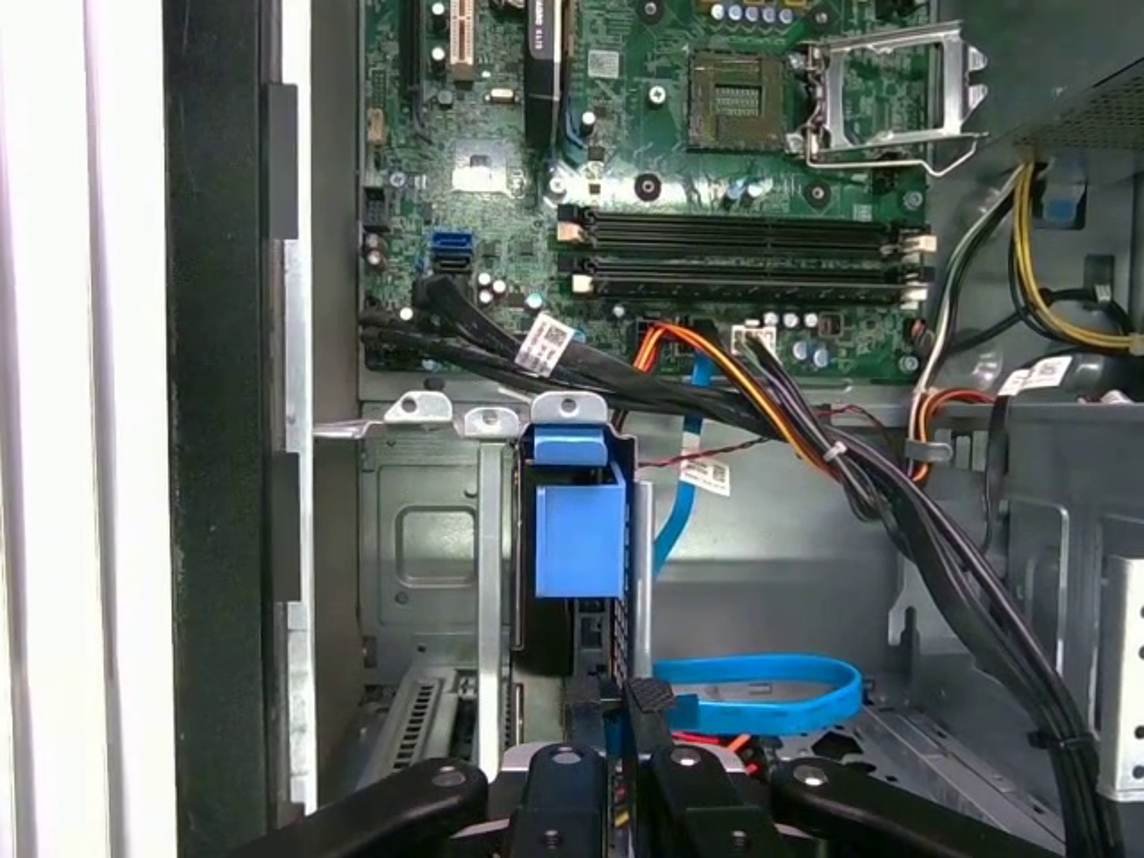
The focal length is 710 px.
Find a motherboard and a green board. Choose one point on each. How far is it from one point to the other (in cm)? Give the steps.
Motherboard: pixel (590, 159), depth ≈ 30.1 cm
Green board: pixel (462, 170), depth ≈ 29.7 cm
Gap in the image plane ≈ 5.5 cm
Depth gap = 30.1 - 29.7 = 0.4 cm
Distance = sqrt(gap in the image plane^2 + depth gap^2) = sqrt(5.5^2 + 0.4^2) = 5.5 cm
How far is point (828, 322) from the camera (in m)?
0.307
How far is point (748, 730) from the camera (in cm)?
16.5
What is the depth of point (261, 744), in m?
0.146
